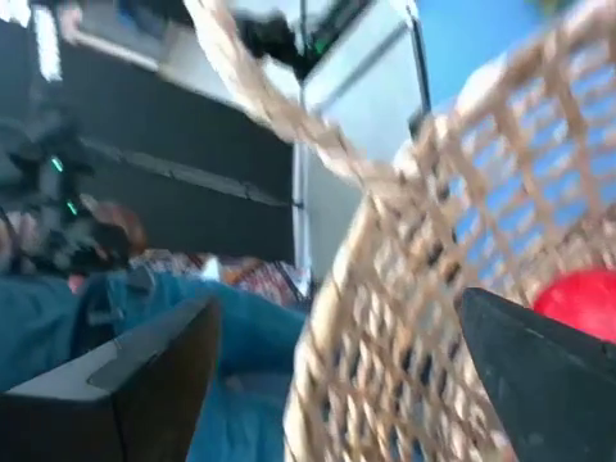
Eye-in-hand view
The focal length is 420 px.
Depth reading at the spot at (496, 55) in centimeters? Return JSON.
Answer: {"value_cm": 41.0}
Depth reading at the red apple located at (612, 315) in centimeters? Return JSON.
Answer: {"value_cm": 21.5}
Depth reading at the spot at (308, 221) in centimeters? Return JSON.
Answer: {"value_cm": 242.5}
